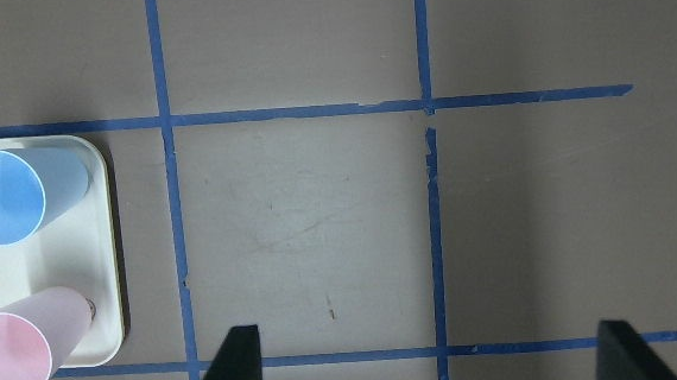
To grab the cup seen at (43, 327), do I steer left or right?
Left.
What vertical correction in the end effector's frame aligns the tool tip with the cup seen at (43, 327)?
5.1 inches down.
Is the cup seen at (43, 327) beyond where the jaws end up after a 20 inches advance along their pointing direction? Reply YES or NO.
NO.
